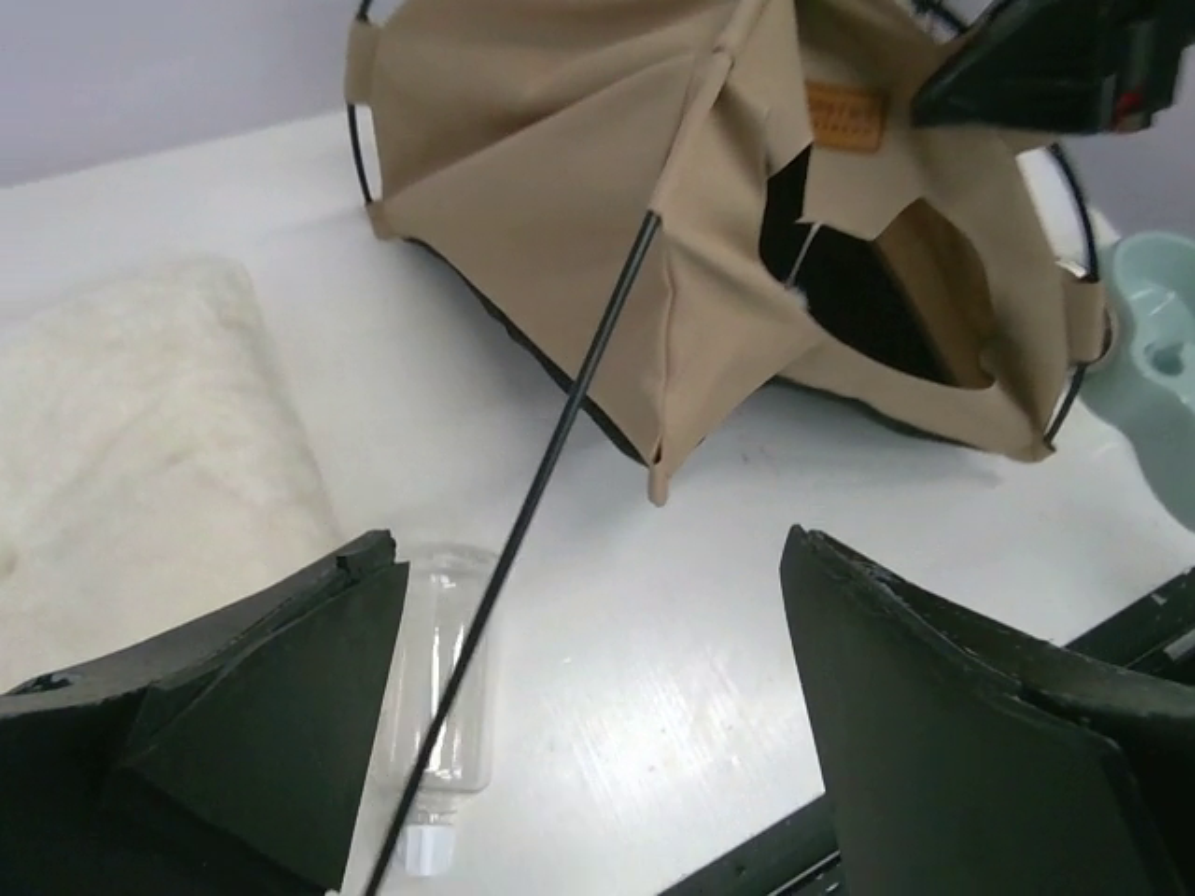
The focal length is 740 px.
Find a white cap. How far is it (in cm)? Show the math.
Location: (430, 844)
Edge pixels: (402, 851), (452, 851)
Size in pixels = 452 - 402 = 50 px
Actual size: about 2.7 cm
Distance from the camera = focal length * actual size / size in pixels = 740 * 2.7 / 50 = 40.0 cm
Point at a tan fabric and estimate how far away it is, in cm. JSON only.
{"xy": [536, 122], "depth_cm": 36.6}
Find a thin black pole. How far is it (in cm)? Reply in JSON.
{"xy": [648, 228], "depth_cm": 29.8}
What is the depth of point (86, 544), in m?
0.39
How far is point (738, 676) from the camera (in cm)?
50.4
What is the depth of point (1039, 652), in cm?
8.3
